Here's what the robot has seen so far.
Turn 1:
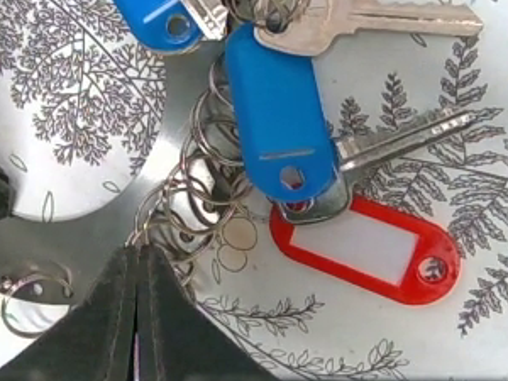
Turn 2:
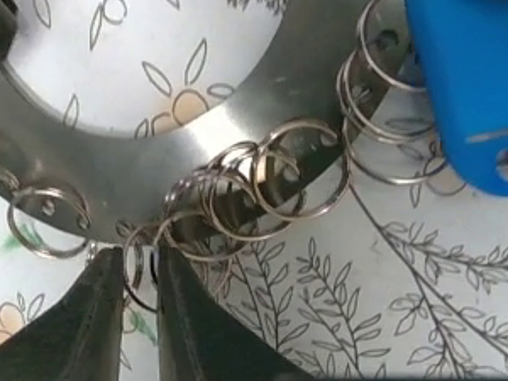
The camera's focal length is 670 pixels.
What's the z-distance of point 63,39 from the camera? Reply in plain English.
Point 63,39 sits about 16.5 centimeters away.
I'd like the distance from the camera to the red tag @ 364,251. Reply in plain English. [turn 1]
It's roughly 18.3 centimeters from the lens.
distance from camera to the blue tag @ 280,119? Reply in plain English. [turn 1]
Looks like 16.5 centimeters.
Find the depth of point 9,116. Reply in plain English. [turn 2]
Maybe 17.1 centimeters.
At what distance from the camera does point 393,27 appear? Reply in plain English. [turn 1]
Somewhere near 16.9 centimeters.
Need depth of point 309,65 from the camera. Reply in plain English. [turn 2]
Depth: 14.8 centimeters.
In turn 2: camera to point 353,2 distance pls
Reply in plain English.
I'd say 14.1 centimeters.
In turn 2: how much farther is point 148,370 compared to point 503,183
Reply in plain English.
4.5 centimeters, approximately.
